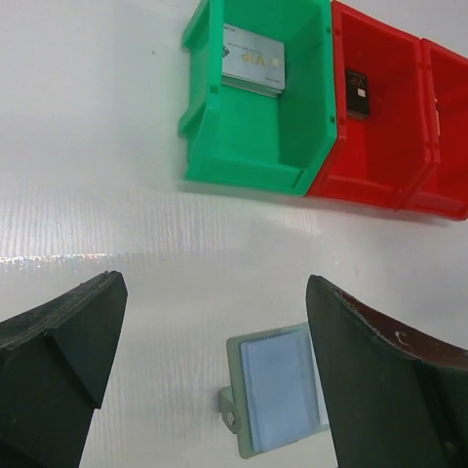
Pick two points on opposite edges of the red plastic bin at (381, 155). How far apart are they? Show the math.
Physical size ≈ 17.8 cm
Opposite edges: (368, 203), (390, 26)
Size in pixels = √((390 − 368)² + (203 − 26)²) = 178 px
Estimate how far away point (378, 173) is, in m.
0.43
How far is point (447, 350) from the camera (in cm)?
7.6
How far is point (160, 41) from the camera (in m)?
0.35
